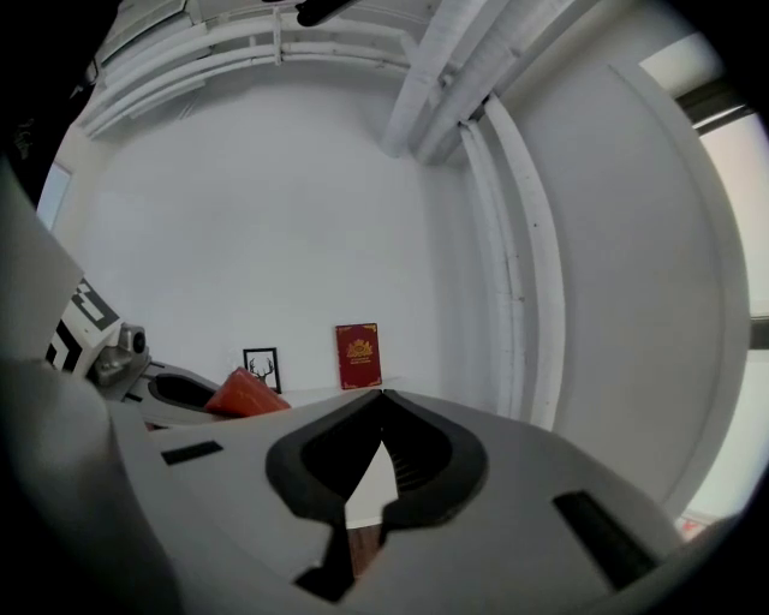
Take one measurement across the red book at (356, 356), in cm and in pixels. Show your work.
Actual span: about 16.9 cm
Opposite edges: (339, 358), (379, 354)
Apparent span = sqrt((379 - 339)^2 + (358 - 354)^2) = 40 px
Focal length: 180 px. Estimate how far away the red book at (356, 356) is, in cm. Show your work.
Distance = focal length * actual span / apparent span = 180 * 16.9 / 40 = 76.0 cm
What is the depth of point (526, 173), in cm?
46.0
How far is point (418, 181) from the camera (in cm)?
93.7
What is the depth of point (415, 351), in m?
0.860
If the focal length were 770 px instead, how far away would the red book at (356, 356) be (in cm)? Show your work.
Distance = focal length * actual span / apparent span = 770 * 16.9 / 40 = 325.3 cm
